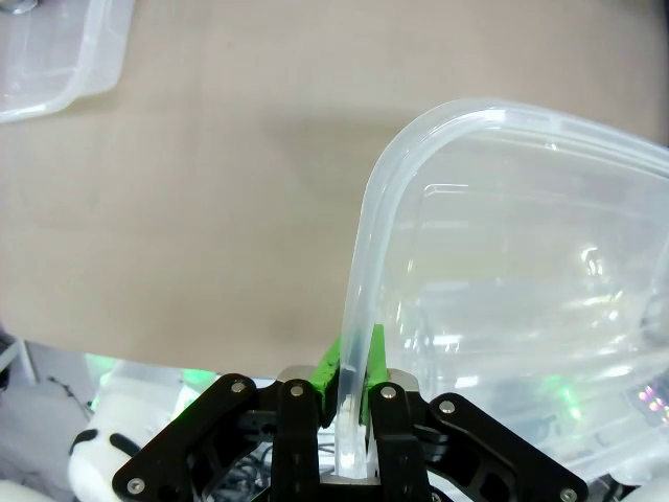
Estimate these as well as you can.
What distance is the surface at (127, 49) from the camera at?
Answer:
Depth: 11.0in.
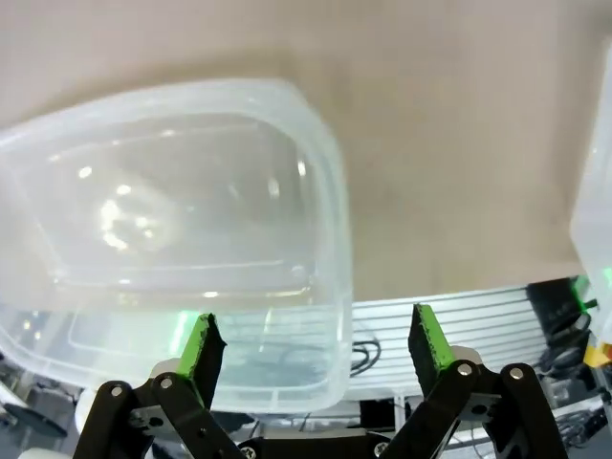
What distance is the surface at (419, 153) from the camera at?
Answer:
Depth: 8.1in.
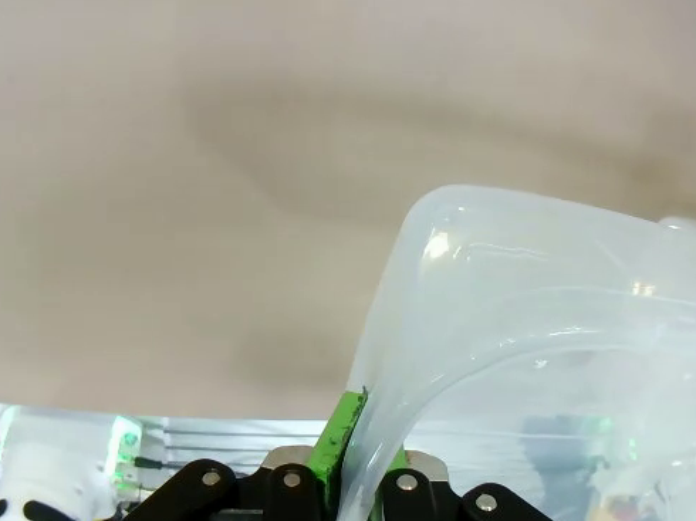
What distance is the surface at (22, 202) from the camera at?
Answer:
Depth: 10.8in.
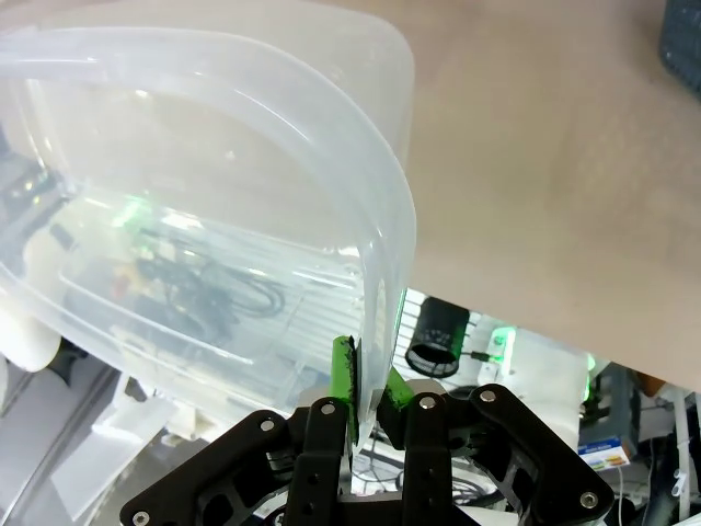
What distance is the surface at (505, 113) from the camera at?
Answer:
Depth: 10.3in.
